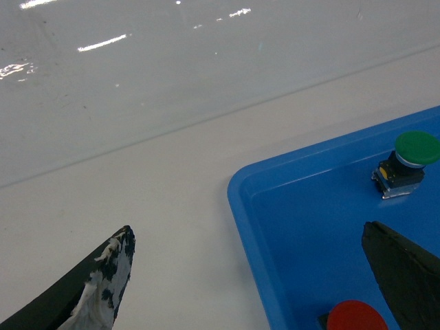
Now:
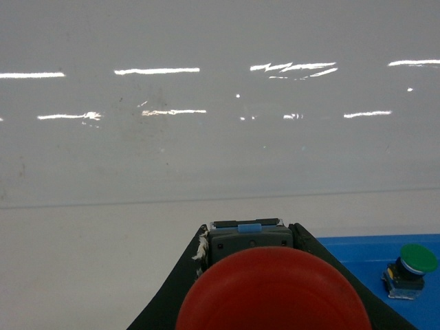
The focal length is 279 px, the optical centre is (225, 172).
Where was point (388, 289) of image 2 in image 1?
[382, 190]
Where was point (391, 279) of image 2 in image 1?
[385, 179]
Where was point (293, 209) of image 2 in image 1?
[258, 121]
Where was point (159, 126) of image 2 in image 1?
[51, 58]
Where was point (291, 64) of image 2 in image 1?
out of view
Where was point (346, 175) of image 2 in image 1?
[312, 62]
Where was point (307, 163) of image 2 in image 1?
[263, 58]
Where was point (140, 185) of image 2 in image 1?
[64, 143]
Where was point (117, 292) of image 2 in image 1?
hidden
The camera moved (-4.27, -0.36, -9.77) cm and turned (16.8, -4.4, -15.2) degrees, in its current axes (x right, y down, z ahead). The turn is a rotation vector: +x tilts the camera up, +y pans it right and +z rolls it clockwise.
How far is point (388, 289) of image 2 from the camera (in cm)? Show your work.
Match in image 1: (382, 190)
Lens distortion: small
With the camera's turn undone = (382, 190) rotated by (-16.8, 4.4, 15.2) degrees = (404, 330)
Parallax in y = 330 - 289 = 41 px
Pixels from centre = 330 - 172 = 158 px
Depth = (focal length × move down - pixels from centre × move ahead) / parallax = (279 × (-0.36) - 158 × (-9.77)) / 41 = (-100.44 - (-1543.66)) / 41 = 1443.22 / 41 = 35.2 cm
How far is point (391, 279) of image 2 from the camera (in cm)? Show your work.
Match in image 1: (385, 179)
Lens distortion: small
With the camera's turn undone = (385, 179) rotated by (-16.8, 4.4, 15.2) degrees = (409, 317)
Parallax in y = 317 - 279 = 38 px
Pixels from centre = 317 - 172 = 145 px
Depth = (focal length × move down - pixels from centre × move ahead) / parallax = (279 × (-0.36) - 145 × (-9.77)) / 38 = (-100.44 - (-1416.65)) / 38 = 1316.21 / 38 = 34.6 cm
